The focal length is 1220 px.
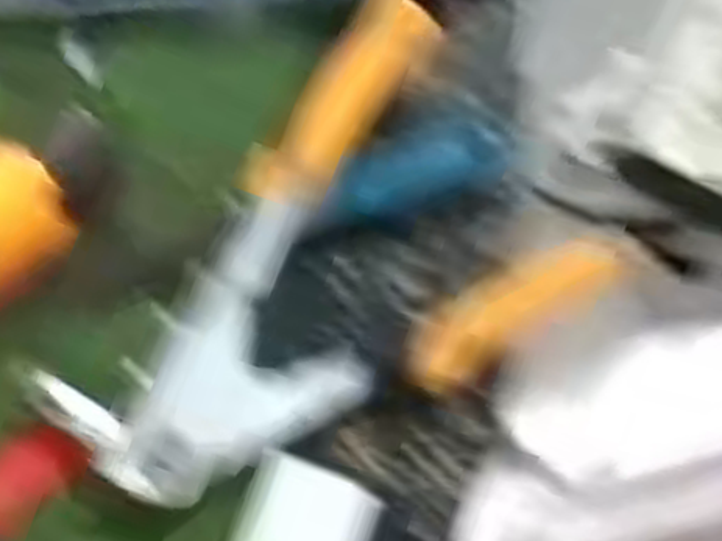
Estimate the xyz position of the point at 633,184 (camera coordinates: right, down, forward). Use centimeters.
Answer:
(32.0, -10.1, 156.4)

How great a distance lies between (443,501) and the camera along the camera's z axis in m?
0.543

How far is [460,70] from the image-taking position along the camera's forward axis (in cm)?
58.8

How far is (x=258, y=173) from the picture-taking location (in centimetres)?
52.3

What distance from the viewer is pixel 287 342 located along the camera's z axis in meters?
0.546

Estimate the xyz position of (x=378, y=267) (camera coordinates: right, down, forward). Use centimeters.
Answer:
(0.6, -0.1, 56.9)

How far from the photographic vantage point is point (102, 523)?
510 mm

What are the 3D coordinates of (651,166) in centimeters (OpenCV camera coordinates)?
(33.5, -12.2, 154.3)

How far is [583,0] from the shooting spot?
160.1cm

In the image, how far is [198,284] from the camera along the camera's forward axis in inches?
20.33

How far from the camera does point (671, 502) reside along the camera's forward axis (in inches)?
13.70

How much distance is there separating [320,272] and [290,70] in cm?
10.3

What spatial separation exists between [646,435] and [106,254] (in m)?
0.238

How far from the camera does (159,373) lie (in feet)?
1.661
